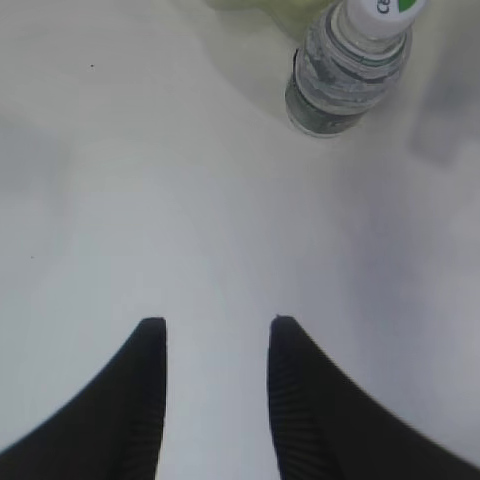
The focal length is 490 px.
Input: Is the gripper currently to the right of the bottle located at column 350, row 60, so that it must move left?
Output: Nope
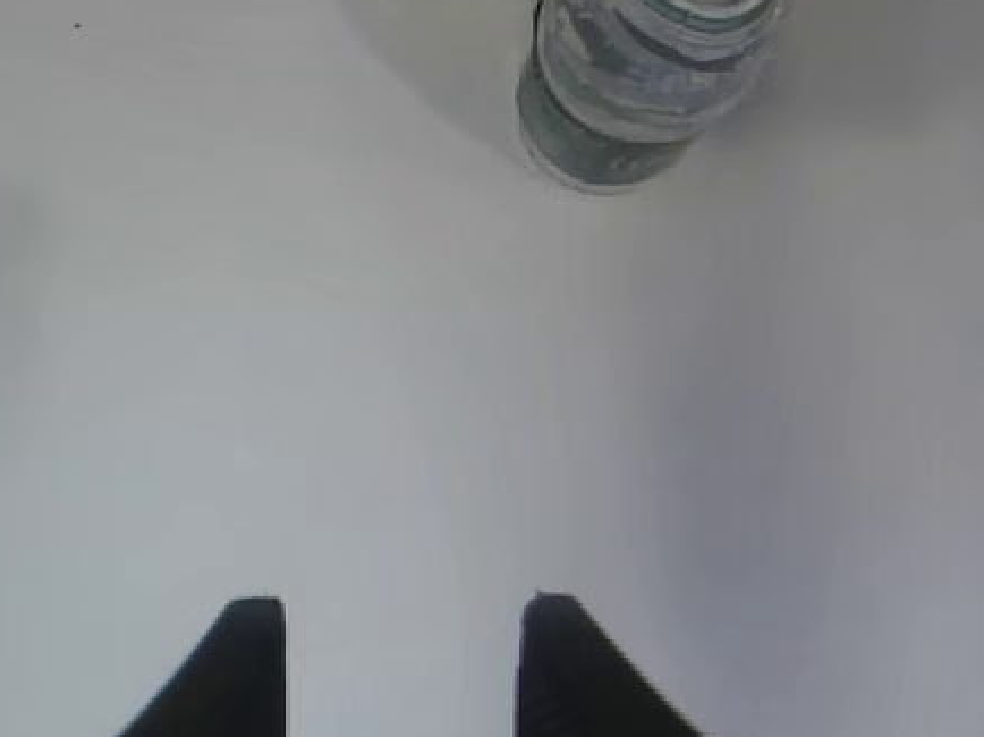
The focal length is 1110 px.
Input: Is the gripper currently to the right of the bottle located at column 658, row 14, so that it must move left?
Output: Nope
